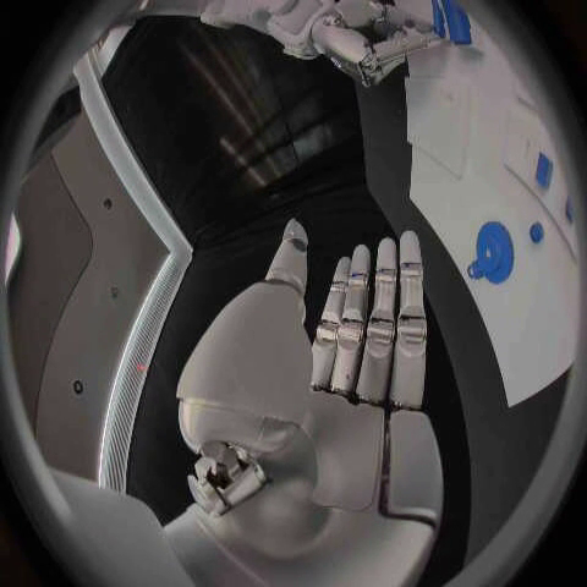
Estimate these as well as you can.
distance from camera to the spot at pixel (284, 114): 69 centimetres
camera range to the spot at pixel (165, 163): 88 centimetres
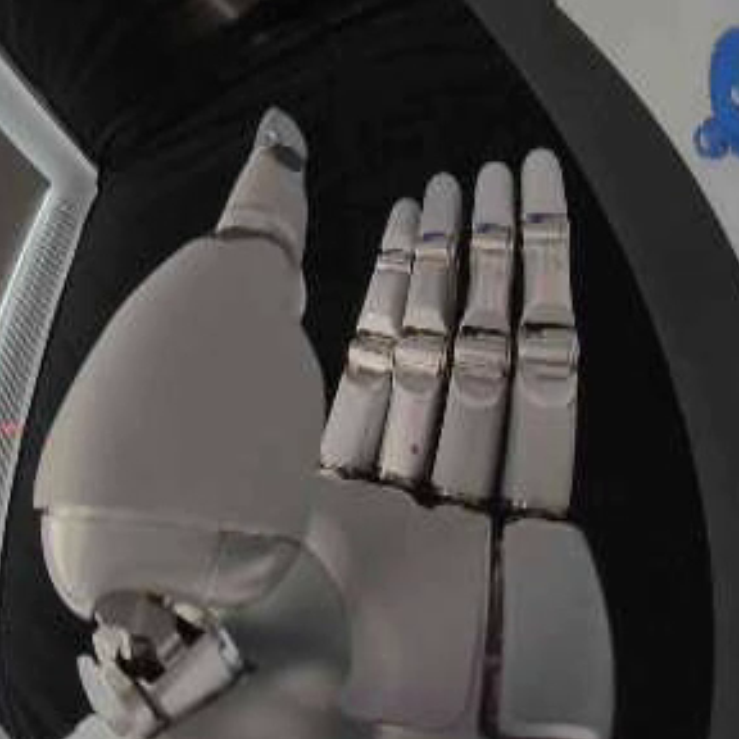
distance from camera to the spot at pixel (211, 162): 94 centimetres
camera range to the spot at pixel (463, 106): 74 centimetres
